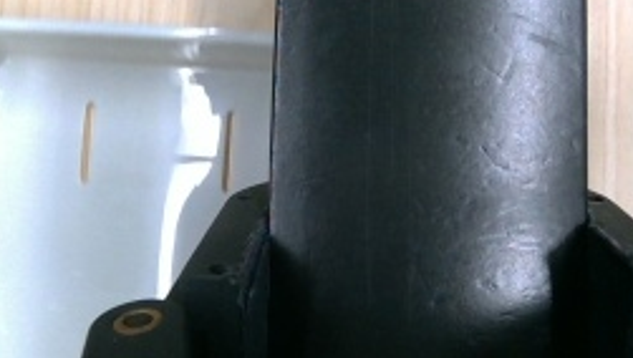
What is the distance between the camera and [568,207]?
0.081m

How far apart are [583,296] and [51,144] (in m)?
0.237

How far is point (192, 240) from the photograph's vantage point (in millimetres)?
247

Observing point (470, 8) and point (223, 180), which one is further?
point (223, 180)

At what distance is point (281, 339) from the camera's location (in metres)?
0.083

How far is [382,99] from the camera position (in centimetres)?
8.3

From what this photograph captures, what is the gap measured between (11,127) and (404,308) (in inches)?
9.24

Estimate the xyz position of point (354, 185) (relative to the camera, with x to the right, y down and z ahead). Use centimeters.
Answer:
(0.6, 0.1, 8.2)

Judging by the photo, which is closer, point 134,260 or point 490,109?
point 490,109

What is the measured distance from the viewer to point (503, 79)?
8.2 centimetres

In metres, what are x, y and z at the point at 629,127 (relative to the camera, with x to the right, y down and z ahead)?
(0.138, -0.023, 0.230)

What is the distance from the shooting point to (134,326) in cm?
7.1

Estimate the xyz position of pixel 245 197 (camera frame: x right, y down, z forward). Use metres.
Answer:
(-0.012, 0.003, 0.099)

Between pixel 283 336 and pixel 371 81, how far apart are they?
0.134 ft

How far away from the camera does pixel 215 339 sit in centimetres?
7.3

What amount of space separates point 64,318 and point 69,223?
1.68 inches

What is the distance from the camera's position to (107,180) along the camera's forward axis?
9.89 inches

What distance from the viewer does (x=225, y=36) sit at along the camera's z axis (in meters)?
0.210

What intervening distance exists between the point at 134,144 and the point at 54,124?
0.037 metres

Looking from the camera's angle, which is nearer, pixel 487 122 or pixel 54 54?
pixel 487 122

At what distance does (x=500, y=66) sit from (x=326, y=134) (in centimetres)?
2.9
